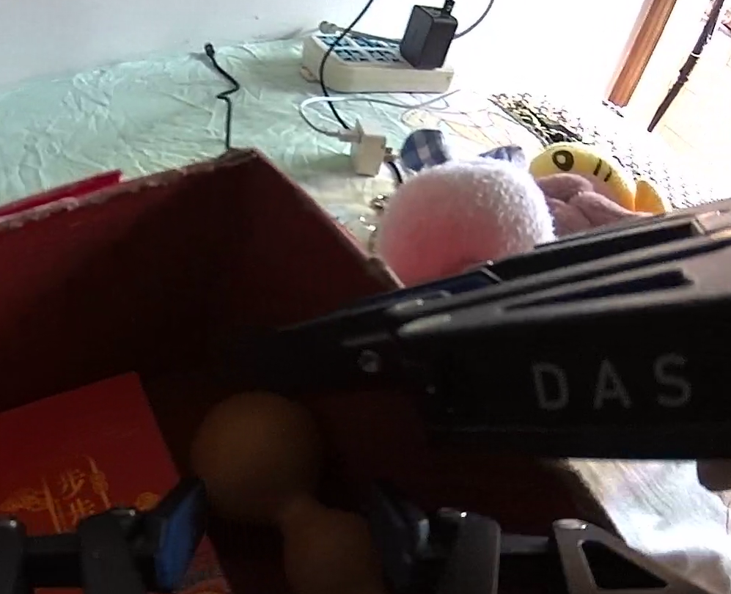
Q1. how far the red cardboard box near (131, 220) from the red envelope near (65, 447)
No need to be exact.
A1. Approx. 9 centimetres.

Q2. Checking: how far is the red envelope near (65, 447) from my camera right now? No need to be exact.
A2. Approx. 18 centimetres.

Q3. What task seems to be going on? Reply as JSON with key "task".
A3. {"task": "picking up or placing a gourd-shaped object in a red box"}

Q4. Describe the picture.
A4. A black gripper reaches over an open red box holding a brown gourd-shaped object and a red envelope with gold print, with plush toys and a power strip on the light green cloth behind.

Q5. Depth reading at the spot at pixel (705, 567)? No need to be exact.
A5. Approx. 26 centimetres.

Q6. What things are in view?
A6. Red box, gourd-shaped object, red envelope, plush toys, power strip, cables, gripper

